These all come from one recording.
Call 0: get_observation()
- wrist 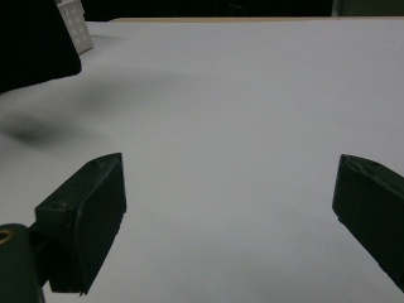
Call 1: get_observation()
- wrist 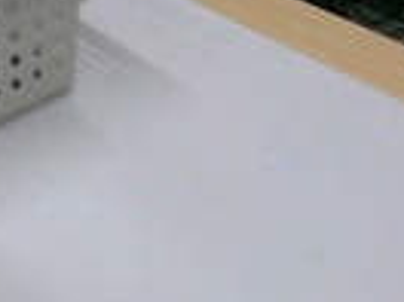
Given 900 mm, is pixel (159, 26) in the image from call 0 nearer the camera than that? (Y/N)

Y

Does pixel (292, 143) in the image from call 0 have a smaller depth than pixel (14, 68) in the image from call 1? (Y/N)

Y

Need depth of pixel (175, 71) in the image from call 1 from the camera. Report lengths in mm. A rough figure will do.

422 mm

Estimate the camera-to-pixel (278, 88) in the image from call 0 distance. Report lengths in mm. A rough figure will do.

286 mm

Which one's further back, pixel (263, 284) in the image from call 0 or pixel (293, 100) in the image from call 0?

Pixel (293, 100) in the image from call 0

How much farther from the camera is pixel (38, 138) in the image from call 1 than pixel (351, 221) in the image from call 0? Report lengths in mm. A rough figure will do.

268 mm

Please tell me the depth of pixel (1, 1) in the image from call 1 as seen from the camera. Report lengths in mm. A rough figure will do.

306 mm

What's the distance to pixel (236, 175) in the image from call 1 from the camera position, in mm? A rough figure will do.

354 mm

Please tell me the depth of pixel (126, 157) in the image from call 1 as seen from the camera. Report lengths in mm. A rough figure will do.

354 mm

